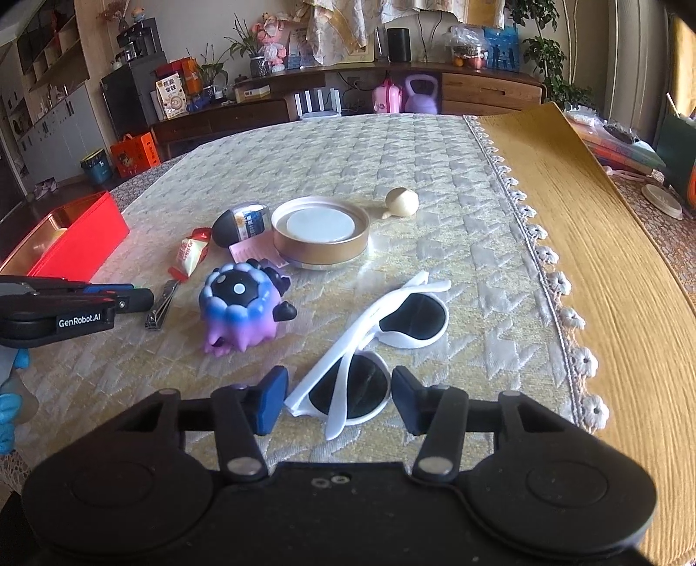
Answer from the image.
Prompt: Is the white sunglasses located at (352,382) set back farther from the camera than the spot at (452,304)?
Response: Nope.

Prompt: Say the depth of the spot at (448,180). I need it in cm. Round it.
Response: Around 33 cm.

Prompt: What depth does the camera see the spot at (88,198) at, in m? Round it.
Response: Around 0.32 m.

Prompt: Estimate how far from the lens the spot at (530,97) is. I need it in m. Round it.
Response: Around 1.12 m.

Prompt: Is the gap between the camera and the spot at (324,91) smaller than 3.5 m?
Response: Yep.

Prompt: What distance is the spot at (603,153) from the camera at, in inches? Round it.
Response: Around 14 in.

